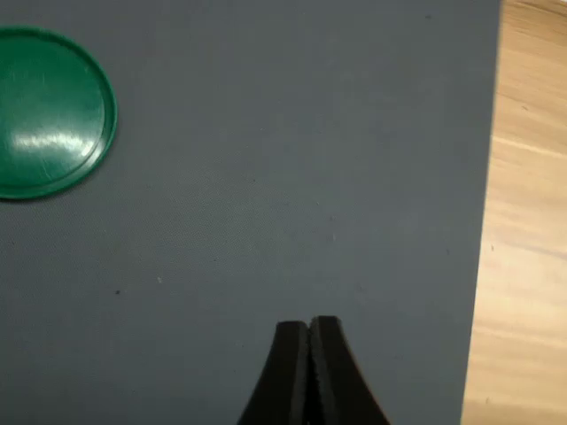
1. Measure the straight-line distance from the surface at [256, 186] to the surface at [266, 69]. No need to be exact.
7 cm
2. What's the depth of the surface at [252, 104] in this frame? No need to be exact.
29 cm
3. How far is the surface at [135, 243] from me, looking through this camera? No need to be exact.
26 cm
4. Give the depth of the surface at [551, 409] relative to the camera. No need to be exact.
29 cm
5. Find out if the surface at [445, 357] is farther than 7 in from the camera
yes
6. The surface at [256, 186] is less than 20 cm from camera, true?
no
